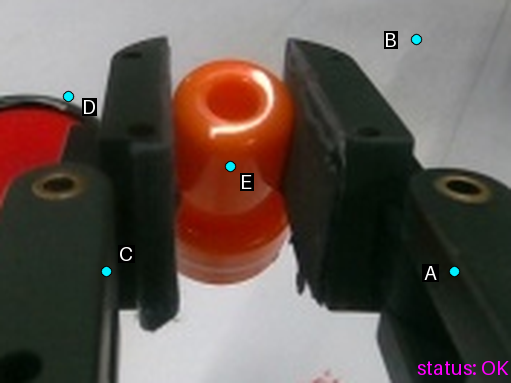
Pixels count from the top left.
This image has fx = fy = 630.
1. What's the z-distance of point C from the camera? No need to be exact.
6 centimeters.
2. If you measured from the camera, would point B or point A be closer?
Point A.
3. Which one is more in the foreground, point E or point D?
Point E.
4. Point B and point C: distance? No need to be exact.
29 centimeters.
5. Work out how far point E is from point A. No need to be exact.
4 centimeters.
